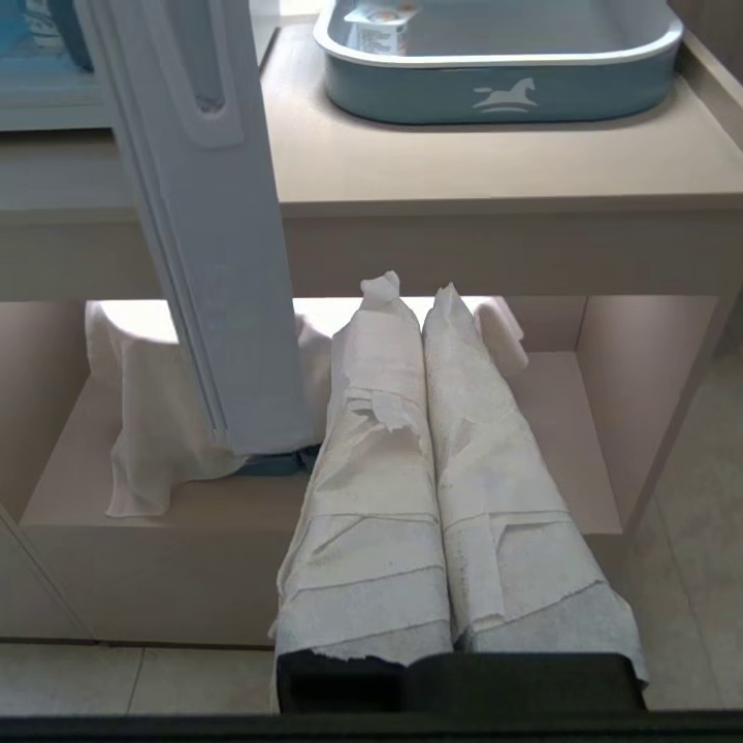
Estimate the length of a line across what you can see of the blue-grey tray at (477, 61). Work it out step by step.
Physical span ≈ 31.7 cm
Edge pixels: (326, 61), (673, 61)
Span in pixels = 673 - 326 = 347 px
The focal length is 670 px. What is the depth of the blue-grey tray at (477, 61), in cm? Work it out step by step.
Distance = focal length · physical span / span in pixels = 670 · 31.7 / 347 = 61.2 cm
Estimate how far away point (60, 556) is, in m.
0.982
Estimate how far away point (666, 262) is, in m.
0.576
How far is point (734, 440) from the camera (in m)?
1.480
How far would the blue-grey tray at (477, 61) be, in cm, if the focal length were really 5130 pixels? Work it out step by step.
Distance = focal length · physical span / span in pixels = 5130 · 31.7 / 347 = 468.6 cm
